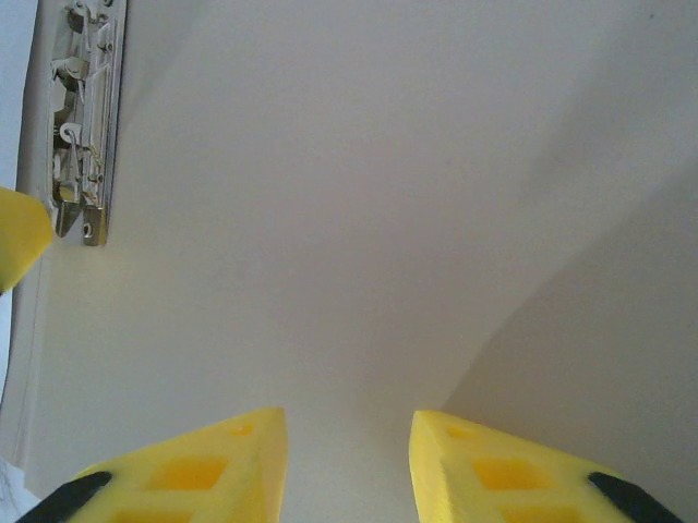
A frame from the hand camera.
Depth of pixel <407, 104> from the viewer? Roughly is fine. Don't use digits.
ninety-nine millimetres
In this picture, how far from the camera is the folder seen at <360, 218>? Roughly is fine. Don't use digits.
one hundred four millimetres
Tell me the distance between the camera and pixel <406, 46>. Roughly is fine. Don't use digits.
one hundred millimetres
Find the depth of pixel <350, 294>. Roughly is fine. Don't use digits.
one hundred five millimetres
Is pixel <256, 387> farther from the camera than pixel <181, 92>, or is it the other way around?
pixel <181, 92>
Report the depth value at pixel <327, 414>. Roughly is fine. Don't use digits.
one hundred seven millimetres
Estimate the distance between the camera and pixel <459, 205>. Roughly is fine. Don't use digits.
ninety-two millimetres
